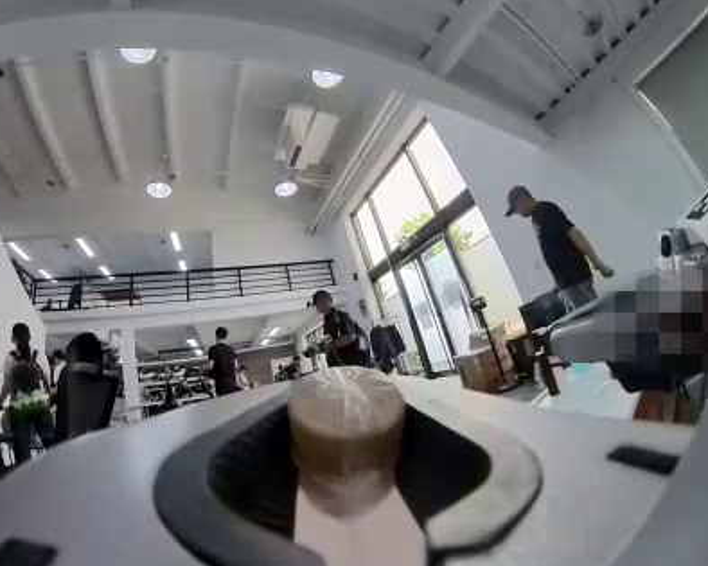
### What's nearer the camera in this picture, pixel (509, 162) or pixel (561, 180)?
Pixel (561, 180), it seems.

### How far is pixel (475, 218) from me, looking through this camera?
The camera is 13.1 ft from pixel (475, 218).

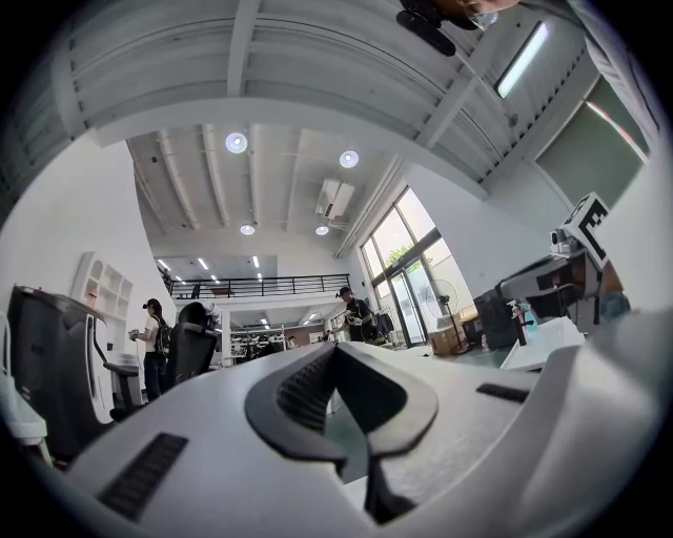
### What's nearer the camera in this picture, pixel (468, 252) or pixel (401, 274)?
Pixel (468, 252), it seems.

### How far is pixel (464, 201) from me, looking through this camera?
The camera is 8.8 ft from pixel (464, 201).

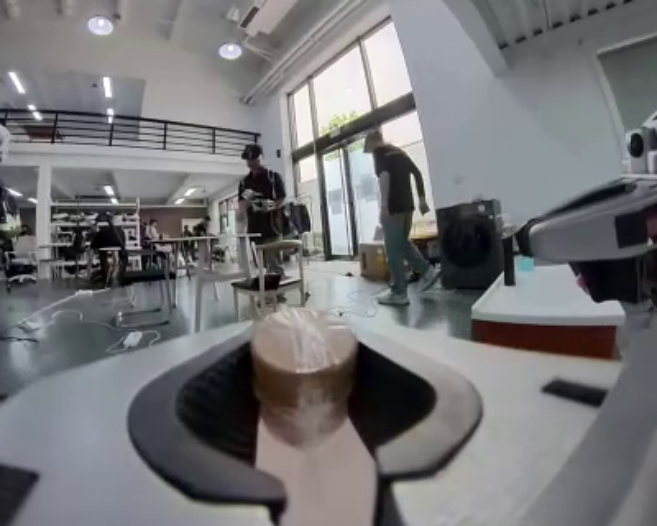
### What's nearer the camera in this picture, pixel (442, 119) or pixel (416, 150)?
Pixel (442, 119), it seems.

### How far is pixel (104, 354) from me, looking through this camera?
The camera is 4.0 ft from pixel (104, 354).

